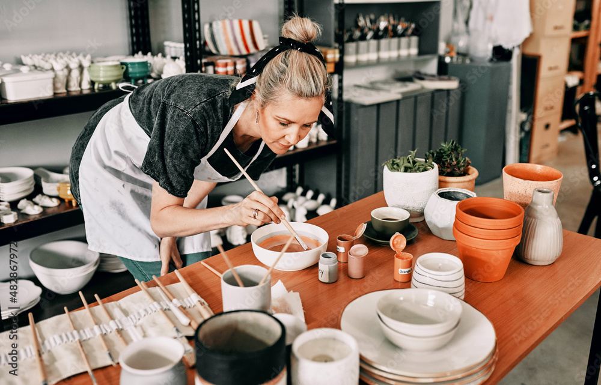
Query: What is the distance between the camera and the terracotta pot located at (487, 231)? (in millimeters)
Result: The terracotta pot located at (487, 231) sits about 1596 mm away.
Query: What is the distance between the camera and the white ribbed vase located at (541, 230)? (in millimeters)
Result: The white ribbed vase located at (541, 230) sits about 1692 mm away.
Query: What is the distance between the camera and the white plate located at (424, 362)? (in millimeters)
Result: The white plate located at (424, 362) sits about 1338 mm away.
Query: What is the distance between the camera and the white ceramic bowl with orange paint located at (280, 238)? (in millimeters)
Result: The white ceramic bowl with orange paint located at (280, 238) sits about 1782 mm away.
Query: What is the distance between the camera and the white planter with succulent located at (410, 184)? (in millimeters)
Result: The white planter with succulent located at (410, 184) sits about 1879 mm away.
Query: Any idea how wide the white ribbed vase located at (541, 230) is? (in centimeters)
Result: roughly 9.8 cm
